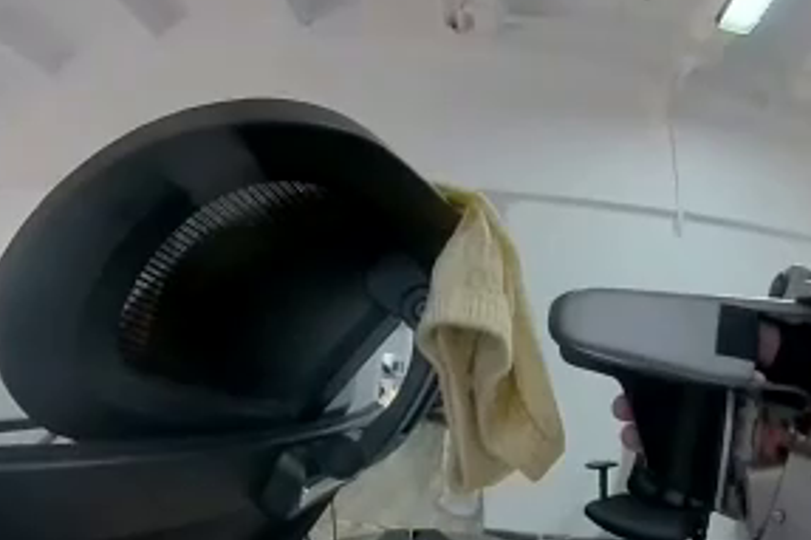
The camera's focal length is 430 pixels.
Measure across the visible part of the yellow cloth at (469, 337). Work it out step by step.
Actual span ≈ 5.7 cm
Endpoints: (418, 349), (531, 323)
Span in pixels = √((531 − 418)² + (349 − 323)²) = 116 px
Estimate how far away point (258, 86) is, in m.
2.990
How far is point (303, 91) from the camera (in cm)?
292.8
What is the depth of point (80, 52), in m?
3.287
